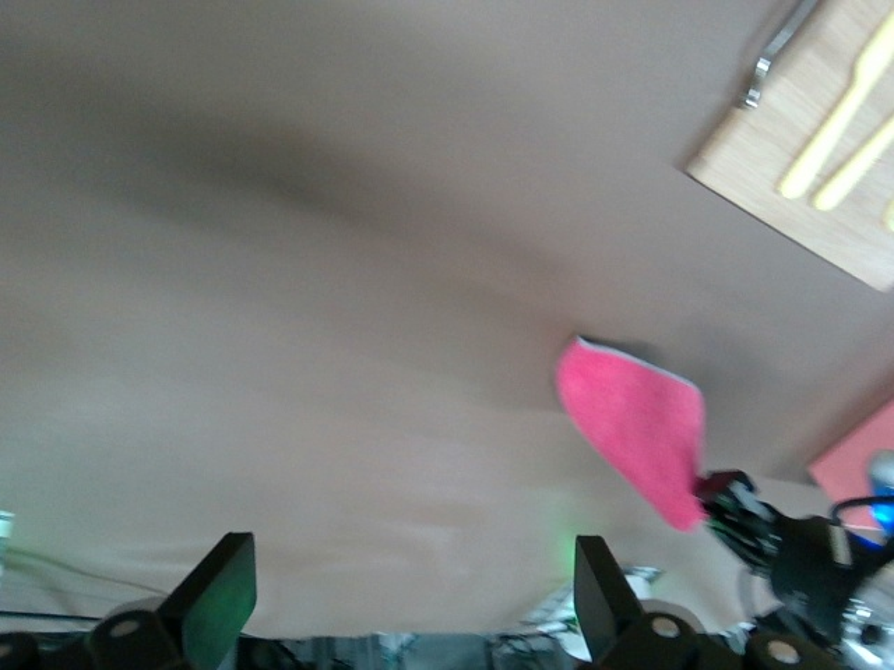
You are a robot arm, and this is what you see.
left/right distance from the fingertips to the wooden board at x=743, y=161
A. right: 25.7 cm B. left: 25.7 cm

A. right: 25.7 cm

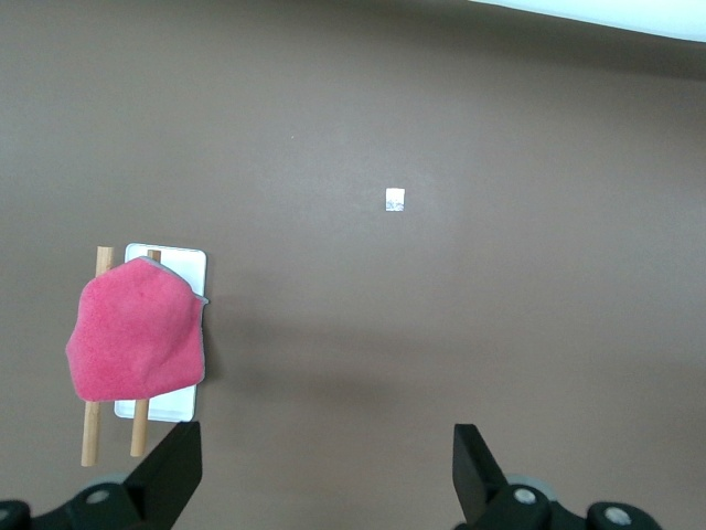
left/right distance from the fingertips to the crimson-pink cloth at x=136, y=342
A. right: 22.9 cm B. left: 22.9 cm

B. left: 22.9 cm

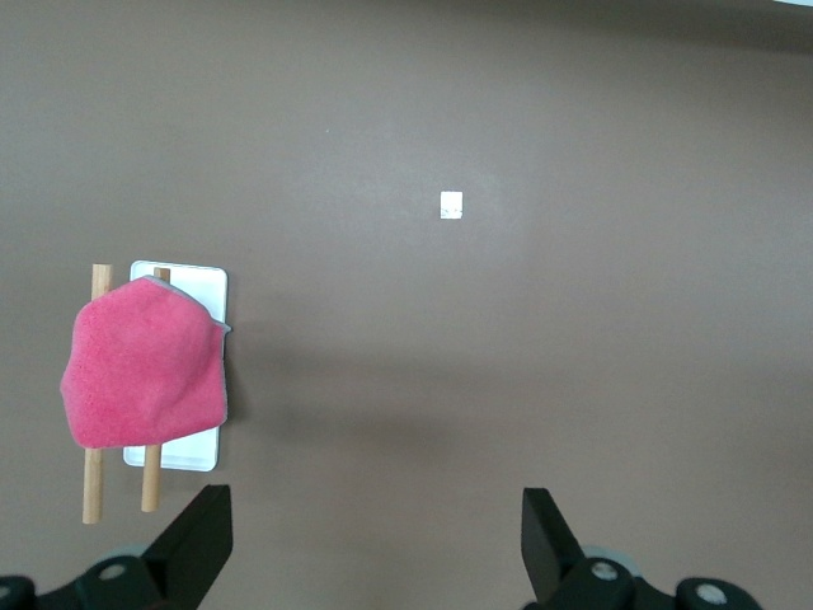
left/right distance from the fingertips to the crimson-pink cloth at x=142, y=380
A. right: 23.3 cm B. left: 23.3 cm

B. left: 23.3 cm

